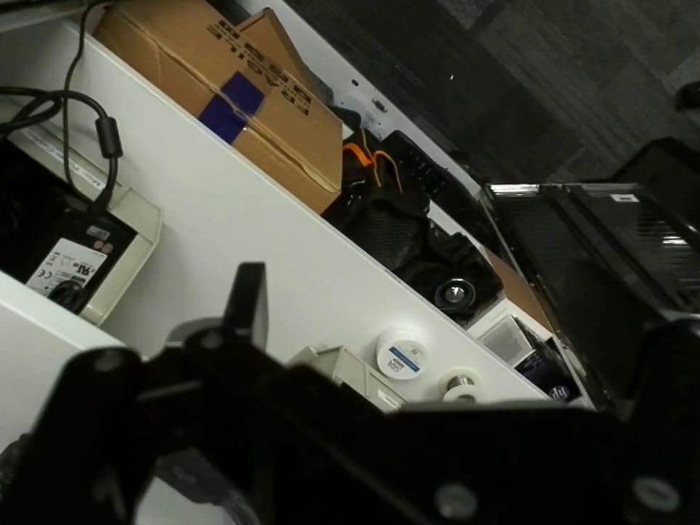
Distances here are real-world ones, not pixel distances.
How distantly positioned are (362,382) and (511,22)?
1.409m

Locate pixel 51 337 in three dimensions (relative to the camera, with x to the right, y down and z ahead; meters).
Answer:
(-0.151, 0.038, 0.266)

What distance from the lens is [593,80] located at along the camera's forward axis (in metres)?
1.722

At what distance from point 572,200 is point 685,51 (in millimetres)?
636

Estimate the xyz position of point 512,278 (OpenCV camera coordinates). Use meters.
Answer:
(0.340, 0.034, 1.129)

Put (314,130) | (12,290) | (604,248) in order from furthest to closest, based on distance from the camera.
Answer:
(604,248)
(314,130)
(12,290)

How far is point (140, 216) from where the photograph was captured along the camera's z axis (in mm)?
531

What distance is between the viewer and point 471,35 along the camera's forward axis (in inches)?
64.12

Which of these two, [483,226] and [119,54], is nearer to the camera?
[119,54]

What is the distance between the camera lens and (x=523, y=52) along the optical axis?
5.456 feet

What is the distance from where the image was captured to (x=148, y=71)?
0.631 meters

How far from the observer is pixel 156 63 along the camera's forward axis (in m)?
0.627

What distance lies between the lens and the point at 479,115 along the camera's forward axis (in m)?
1.763

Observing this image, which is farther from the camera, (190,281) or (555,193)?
(555,193)

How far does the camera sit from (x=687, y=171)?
62.92 inches

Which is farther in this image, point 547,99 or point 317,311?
point 547,99

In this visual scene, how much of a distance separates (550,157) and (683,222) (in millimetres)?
542

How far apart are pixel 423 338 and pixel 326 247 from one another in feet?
0.599

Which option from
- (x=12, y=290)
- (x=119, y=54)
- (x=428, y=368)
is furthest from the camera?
(x=428, y=368)

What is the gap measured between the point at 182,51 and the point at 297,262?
29.9 cm

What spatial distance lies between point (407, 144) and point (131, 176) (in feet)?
2.647

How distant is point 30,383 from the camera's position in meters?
0.280

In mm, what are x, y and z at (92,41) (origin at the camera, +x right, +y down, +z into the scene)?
(-252, -216, 513)
